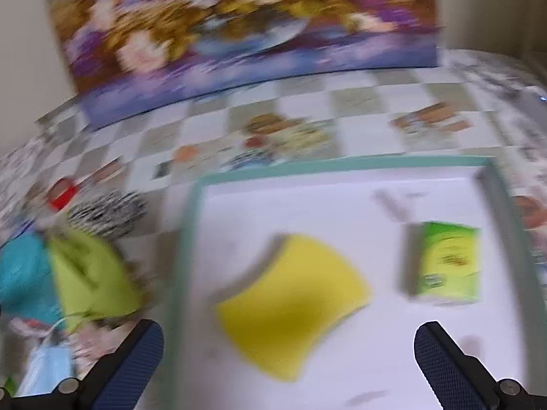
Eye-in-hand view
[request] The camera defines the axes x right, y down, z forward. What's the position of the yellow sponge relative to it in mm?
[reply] (7, 48, 199)
